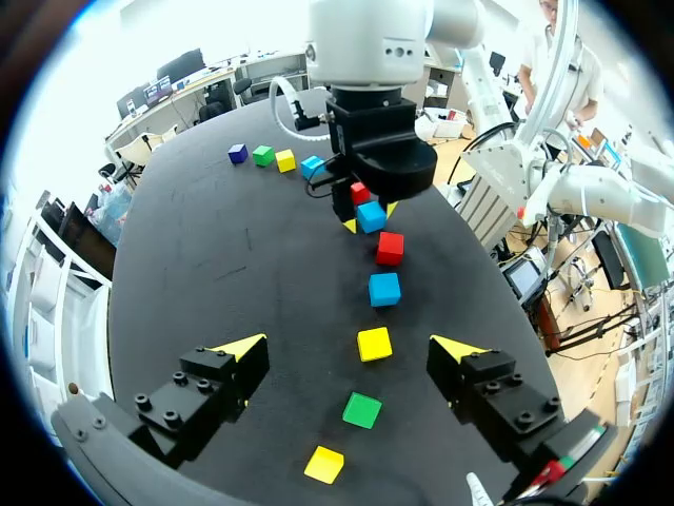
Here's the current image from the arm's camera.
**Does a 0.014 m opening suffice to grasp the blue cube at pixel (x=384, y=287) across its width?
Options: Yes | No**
No

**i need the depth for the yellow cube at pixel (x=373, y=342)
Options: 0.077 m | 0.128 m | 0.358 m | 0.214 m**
0.214 m

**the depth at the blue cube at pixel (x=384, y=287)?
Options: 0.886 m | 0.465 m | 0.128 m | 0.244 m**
0.244 m

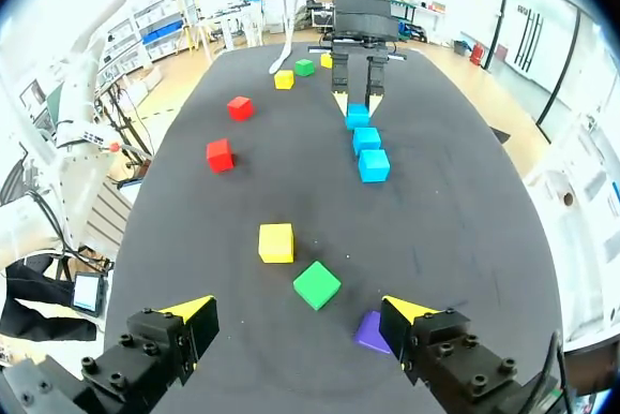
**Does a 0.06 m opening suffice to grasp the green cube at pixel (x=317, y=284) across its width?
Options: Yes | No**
Yes

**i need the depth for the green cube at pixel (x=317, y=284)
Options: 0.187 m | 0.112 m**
0.187 m

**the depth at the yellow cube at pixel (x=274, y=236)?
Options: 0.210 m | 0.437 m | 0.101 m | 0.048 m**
0.210 m

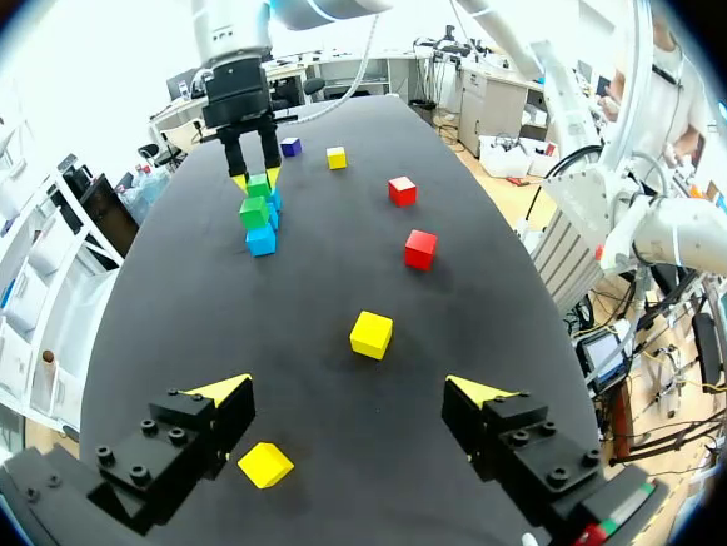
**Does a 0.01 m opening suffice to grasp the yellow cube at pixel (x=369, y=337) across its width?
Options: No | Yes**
No

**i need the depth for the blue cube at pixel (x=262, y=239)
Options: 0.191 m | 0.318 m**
0.318 m

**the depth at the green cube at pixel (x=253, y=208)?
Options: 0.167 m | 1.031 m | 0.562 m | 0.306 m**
0.306 m

